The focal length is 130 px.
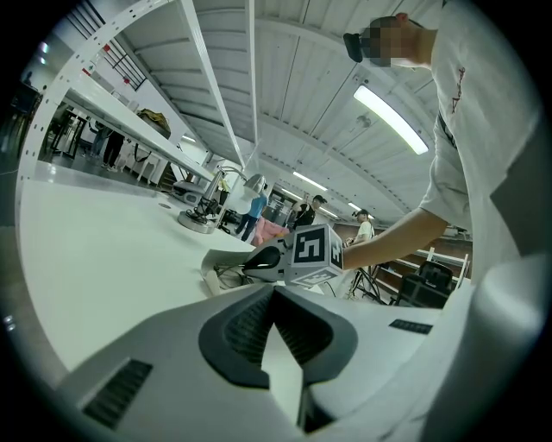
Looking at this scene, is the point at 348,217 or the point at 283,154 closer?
the point at 283,154

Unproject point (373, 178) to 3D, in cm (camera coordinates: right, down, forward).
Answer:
(232.9, -98.1, 261.0)

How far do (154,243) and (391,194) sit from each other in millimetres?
4159

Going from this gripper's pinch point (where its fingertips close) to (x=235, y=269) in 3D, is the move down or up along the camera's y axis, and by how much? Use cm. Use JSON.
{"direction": "down", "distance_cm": 6.1}

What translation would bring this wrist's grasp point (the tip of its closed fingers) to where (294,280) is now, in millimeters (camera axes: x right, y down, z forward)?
(21, 38, 74)

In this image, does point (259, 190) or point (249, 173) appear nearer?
point (259, 190)

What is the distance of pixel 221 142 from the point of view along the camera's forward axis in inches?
48.47

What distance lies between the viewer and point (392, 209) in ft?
10.911

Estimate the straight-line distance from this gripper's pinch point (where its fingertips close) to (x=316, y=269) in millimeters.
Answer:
74

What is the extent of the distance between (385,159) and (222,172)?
2906mm

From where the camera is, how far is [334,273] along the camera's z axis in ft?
0.592

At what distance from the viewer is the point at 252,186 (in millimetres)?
353

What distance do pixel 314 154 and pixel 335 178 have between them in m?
1.055

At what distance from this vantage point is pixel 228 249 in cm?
41.9

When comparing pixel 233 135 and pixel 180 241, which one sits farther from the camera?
pixel 233 135

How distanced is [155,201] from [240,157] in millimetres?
1230

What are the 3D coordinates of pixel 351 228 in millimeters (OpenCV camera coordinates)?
(2744, 327, 4305)

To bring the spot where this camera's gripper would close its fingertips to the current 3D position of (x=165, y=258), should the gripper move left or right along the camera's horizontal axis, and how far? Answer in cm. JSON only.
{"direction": "left", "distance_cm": 21.6}

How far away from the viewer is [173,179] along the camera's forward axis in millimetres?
3590

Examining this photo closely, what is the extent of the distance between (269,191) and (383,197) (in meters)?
3.489

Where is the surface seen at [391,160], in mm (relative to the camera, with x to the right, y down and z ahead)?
(2186, -1120, 1854)

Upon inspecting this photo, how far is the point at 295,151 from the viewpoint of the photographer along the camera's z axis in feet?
10.849

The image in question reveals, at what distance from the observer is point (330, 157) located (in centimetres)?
253.9

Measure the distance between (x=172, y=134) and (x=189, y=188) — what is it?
8.609 ft

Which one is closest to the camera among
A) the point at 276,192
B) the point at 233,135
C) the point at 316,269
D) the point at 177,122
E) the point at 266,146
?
the point at 316,269

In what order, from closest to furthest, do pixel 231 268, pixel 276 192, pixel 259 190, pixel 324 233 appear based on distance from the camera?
pixel 324 233 < pixel 231 268 < pixel 259 190 < pixel 276 192

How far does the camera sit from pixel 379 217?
438.8cm
